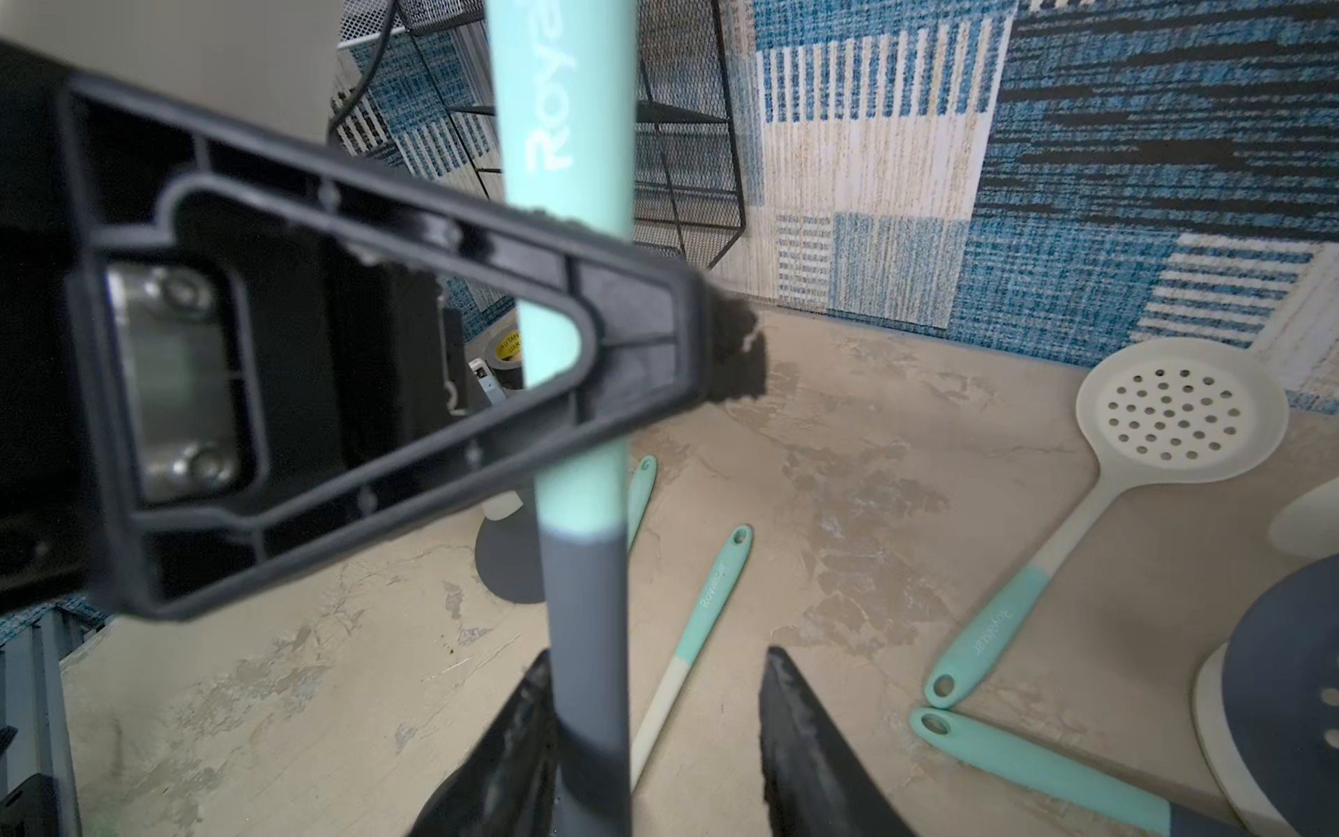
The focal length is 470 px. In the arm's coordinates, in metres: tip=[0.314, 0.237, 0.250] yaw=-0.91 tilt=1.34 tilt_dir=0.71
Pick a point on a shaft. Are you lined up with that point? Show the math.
Shaft: pixel (583, 616)
Where the gripper would land, going straight down: (665, 682)
Offset right in the picture ≈ -0.008 m
Offset up in the picture ≈ -0.002 m
Picture right, in the arm's axes = (cos(yaw), sin(yaw)) = (cos(-0.91), sin(-0.91)) = (0.614, -0.790)
Picture up, in the arm's axes = (-sin(yaw), cos(yaw)) = (0.790, 0.614)
Move = offset right × picture right + offset up × picture up = -0.008 × (0.614, -0.790) + (-0.002) × (0.790, 0.614) = (-0.006, 0.005) m
New position = tip + move = (0.314, 0.237) + (-0.006, 0.005) = (0.308, 0.242) m
Length of the move = √((-0.006)² + 0.005²) = 0.008 m
Lined up (within 0.02 m)? 0.008 < 0.02, so yes
